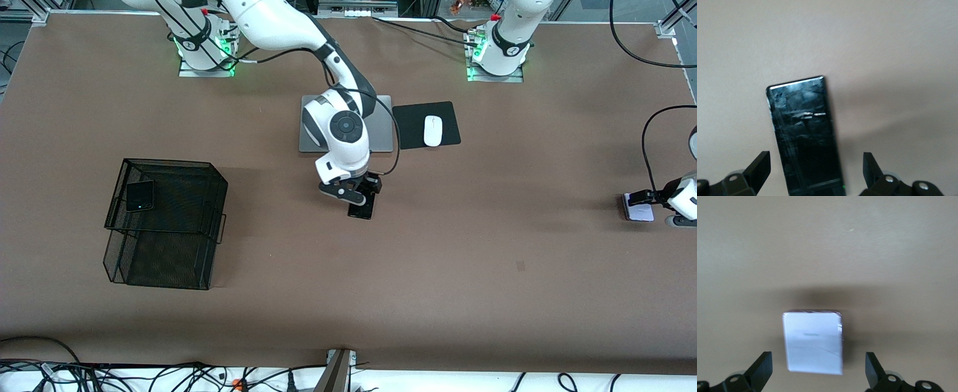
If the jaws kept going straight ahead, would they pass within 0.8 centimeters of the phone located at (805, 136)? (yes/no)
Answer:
no
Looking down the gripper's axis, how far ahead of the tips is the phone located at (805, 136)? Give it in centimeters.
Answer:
2.8 centimeters
